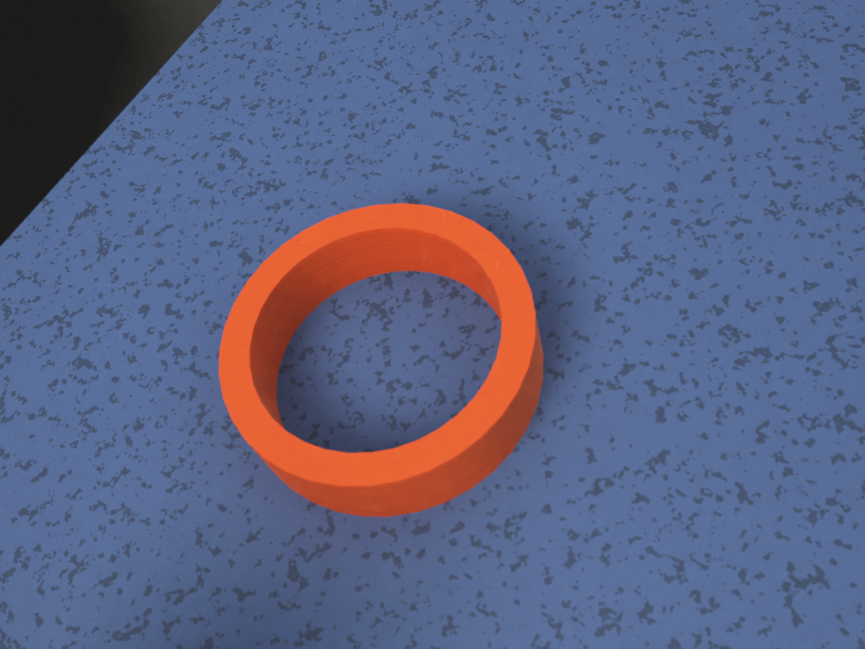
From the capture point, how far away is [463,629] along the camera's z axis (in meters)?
0.251

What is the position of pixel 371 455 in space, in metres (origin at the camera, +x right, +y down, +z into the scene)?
(-0.017, 0.036, 0.256)

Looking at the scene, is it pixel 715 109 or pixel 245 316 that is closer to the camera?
pixel 245 316

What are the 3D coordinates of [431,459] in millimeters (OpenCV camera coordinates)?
(0, 36, 252)

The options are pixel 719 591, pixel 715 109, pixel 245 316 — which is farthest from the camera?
pixel 715 109

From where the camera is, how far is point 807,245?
0.291 m

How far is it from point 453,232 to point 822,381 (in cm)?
11.5

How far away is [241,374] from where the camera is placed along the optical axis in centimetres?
27.8

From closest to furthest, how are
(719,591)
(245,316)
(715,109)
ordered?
1. (719,591)
2. (245,316)
3. (715,109)

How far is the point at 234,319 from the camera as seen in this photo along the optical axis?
0.289 m

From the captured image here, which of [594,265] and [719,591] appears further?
[594,265]

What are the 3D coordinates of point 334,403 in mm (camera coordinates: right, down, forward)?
(-30, 25, 295)

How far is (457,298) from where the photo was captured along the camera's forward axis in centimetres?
30.6

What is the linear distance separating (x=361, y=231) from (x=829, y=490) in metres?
0.155

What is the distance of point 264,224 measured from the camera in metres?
0.338

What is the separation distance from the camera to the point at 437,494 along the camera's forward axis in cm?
26.5

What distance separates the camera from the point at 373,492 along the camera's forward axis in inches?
10.06

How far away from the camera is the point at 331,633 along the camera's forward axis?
25.8 centimetres

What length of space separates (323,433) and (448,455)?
0.177 feet

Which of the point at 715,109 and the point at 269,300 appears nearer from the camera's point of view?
the point at 269,300

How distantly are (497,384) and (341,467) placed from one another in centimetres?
4.8

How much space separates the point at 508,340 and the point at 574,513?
0.051 m
